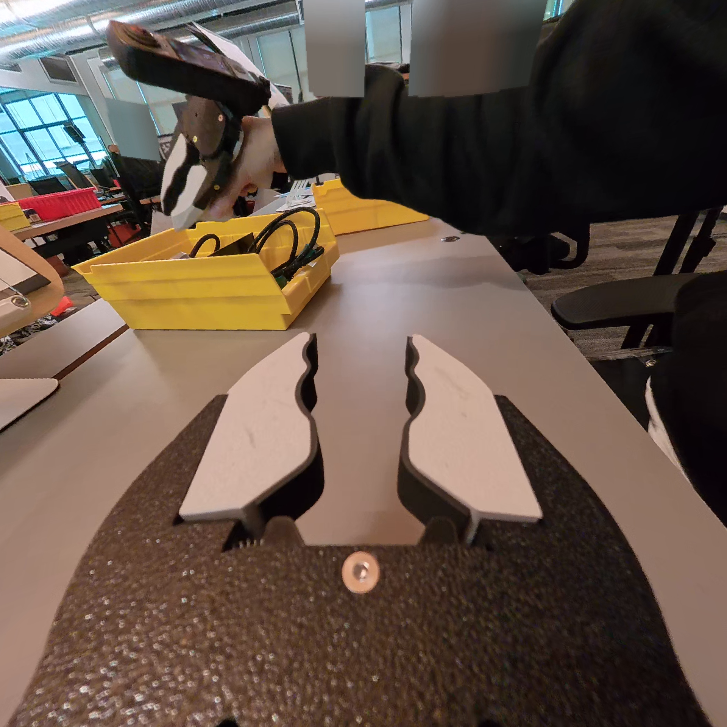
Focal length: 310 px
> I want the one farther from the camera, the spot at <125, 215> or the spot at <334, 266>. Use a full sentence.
Of the spot at <125, 215> and the spot at <334, 266>, the one sitting further away is the spot at <125, 215>.
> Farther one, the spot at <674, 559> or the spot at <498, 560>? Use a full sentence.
Of the spot at <674, 559> and the spot at <498, 560>, the camera is farther from the spot at <674, 559>.
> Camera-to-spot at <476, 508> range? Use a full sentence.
Along the camera's viewing axis, the spot at <476, 508> is 0.062 metres out.
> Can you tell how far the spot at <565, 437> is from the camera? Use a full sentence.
The distance between the lens and the spot at <565, 437> is 0.213 metres.
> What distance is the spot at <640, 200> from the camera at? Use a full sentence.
Looking through the camera, the spot at <640, 200> is about 0.272 metres away.
